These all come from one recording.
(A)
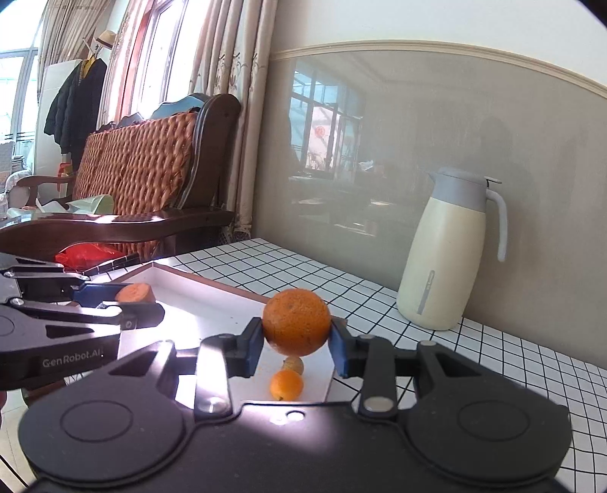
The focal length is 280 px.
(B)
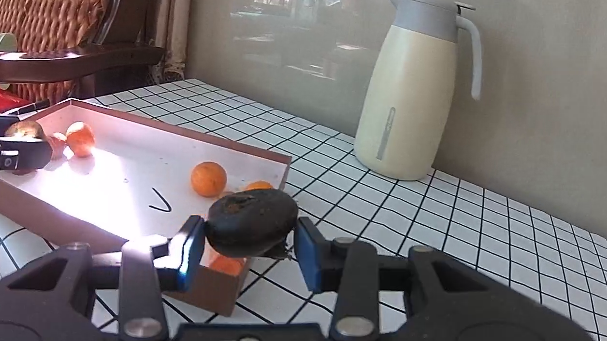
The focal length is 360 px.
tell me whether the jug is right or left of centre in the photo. right
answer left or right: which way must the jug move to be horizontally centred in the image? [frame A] left
